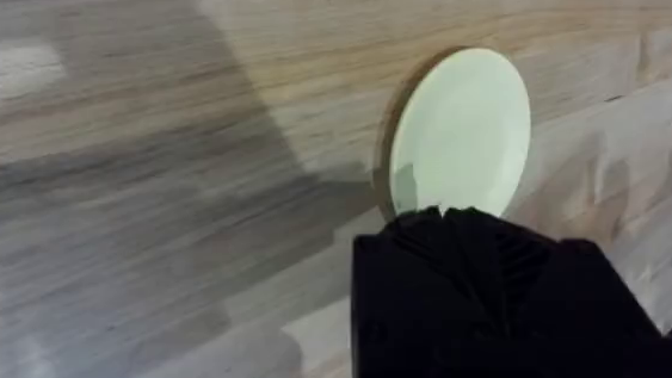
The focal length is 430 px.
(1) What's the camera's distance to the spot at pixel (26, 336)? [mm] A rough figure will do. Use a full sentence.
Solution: In this image, the depth of the spot at pixel (26, 336) is roughly 148 mm.
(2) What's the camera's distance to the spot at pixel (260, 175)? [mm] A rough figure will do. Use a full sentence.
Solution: In this image, the depth of the spot at pixel (260, 175) is roughly 182 mm.
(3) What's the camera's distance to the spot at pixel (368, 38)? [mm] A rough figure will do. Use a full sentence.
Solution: In this image, the depth of the spot at pixel (368, 38) is roughly 195 mm.
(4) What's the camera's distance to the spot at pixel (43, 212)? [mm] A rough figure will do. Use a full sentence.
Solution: In this image, the depth of the spot at pixel (43, 212) is roughly 141 mm.
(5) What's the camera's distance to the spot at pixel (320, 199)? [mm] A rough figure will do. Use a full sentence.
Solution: In this image, the depth of the spot at pixel (320, 199) is roughly 202 mm.
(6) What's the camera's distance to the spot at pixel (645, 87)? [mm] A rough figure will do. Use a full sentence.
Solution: In this image, the depth of the spot at pixel (645, 87) is roughly 370 mm.
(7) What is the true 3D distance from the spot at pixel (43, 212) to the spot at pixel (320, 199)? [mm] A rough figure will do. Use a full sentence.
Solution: The distance separating the spot at pixel (43, 212) and the spot at pixel (320, 199) is roughly 106 mm.
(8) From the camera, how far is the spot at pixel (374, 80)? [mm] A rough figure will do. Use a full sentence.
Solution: Relative to the camera, the spot at pixel (374, 80) sits at a depth of 202 mm.
